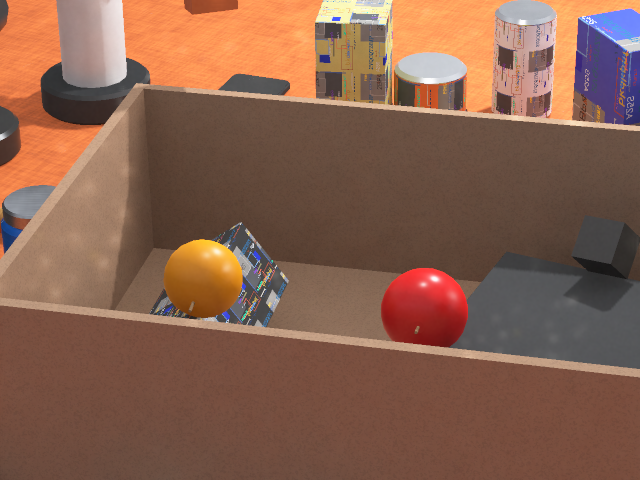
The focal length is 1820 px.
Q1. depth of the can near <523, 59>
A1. Roughly 1.94 m from the viewpoint.

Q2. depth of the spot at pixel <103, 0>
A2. Roughly 1.96 m from the viewpoint.

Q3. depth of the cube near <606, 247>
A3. Roughly 1.53 m from the viewpoint.

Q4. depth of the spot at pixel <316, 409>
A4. Roughly 1.31 m from the viewpoint.

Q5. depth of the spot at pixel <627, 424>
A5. Roughly 1.26 m from the viewpoint.

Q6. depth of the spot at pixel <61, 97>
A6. Roughly 1.99 m from the viewpoint.

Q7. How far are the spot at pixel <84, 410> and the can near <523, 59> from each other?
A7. About 0.77 m apart.

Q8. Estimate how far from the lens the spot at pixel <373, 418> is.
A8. 1.30 m, roughly.

